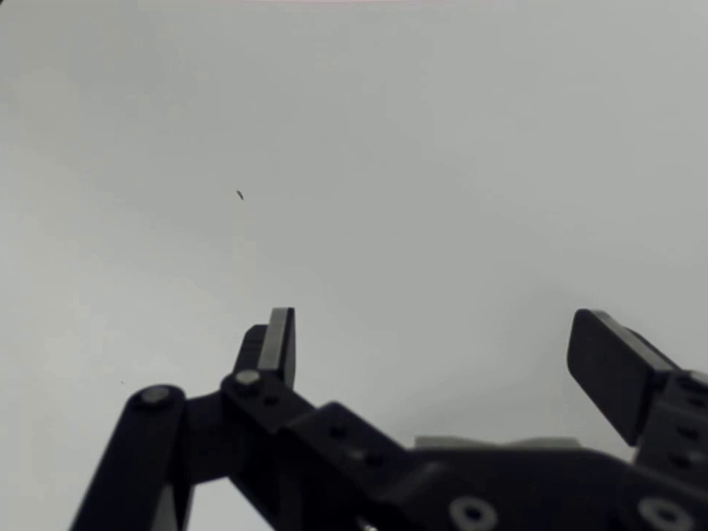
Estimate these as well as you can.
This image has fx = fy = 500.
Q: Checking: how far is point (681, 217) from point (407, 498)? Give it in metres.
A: 0.317 metres
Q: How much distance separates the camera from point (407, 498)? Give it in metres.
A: 0.073 metres
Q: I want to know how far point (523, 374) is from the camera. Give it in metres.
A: 0.356 metres
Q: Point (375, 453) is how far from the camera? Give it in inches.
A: 3.3 inches
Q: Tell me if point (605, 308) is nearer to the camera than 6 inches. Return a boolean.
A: False
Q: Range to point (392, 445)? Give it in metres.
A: 0.086 metres
